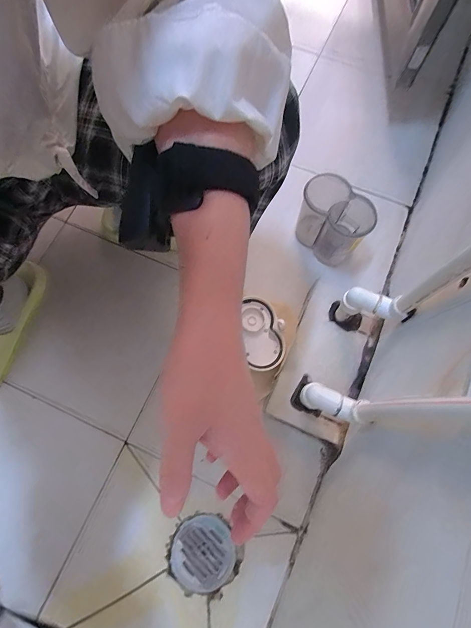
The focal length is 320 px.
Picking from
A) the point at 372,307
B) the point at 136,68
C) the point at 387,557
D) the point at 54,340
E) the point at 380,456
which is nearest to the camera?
the point at 136,68

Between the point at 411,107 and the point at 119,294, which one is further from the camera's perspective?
the point at 411,107

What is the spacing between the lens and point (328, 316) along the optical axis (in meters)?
0.523

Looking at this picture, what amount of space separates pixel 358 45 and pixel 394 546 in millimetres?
1039

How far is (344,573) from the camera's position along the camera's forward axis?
0.326 metres

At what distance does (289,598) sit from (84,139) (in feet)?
2.030

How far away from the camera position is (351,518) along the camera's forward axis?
0.363 meters

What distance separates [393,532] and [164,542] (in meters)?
0.350

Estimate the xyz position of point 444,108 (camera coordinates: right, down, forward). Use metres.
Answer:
(0.459, -0.451, 0.697)

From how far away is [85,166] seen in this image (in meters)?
0.330

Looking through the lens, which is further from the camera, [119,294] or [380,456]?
[119,294]

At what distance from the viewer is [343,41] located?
2.777 feet

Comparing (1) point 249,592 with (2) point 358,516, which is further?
(1) point 249,592

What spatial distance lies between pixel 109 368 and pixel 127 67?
456mm

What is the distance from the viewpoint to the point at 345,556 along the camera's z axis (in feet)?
1.113

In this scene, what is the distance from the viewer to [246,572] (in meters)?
0.469

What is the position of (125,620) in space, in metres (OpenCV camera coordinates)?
(-0.152, 0.422, 0.438)

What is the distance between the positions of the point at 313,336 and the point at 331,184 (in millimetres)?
248

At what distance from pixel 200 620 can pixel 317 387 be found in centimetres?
37.3

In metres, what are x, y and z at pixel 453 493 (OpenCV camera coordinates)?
(0.157, 0.130, 0.230)

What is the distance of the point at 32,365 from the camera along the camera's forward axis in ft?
1.759

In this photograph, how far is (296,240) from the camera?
0.615m

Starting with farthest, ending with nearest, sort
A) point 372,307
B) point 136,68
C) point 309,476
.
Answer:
1. point 309,476
2. point 372,307
3. point 136,68
